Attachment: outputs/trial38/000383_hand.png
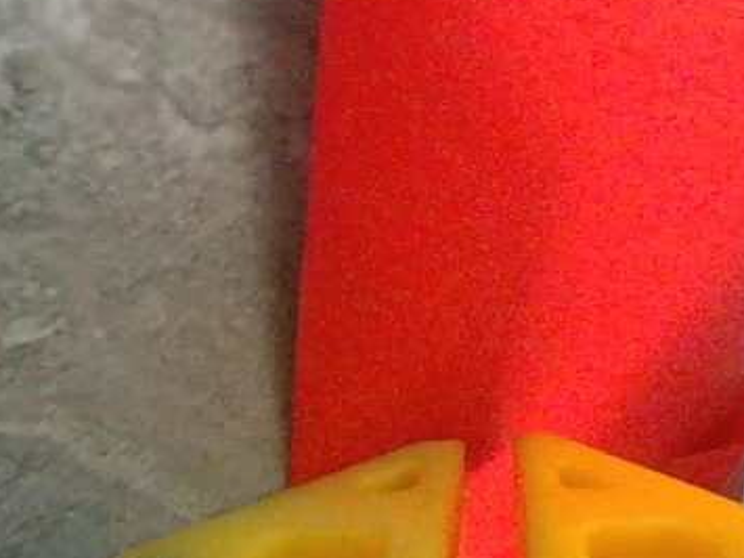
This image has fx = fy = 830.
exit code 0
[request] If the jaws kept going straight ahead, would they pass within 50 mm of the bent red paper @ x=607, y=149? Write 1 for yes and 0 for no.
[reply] 1
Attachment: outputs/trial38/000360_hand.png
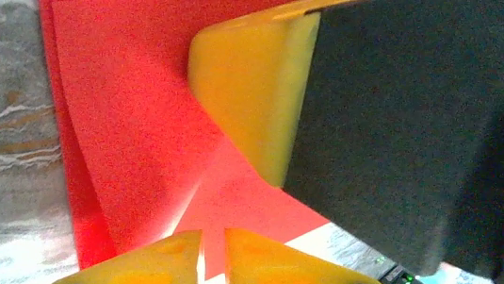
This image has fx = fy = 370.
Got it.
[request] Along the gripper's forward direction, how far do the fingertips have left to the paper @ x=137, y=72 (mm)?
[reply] 16
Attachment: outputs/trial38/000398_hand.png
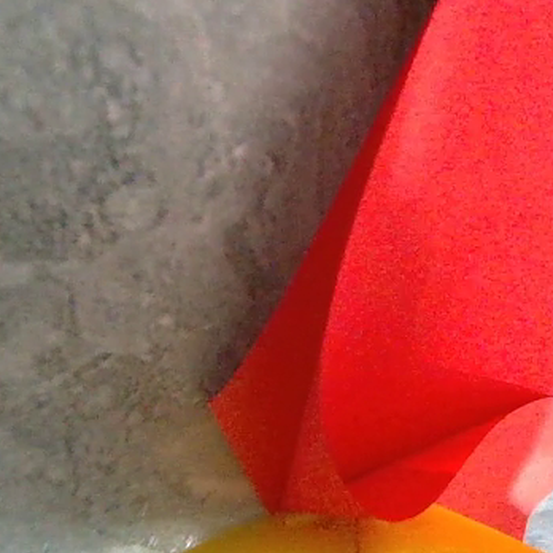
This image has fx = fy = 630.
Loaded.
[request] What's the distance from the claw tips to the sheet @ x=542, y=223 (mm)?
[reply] 51
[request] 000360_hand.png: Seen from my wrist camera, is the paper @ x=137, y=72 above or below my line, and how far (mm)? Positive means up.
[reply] +41
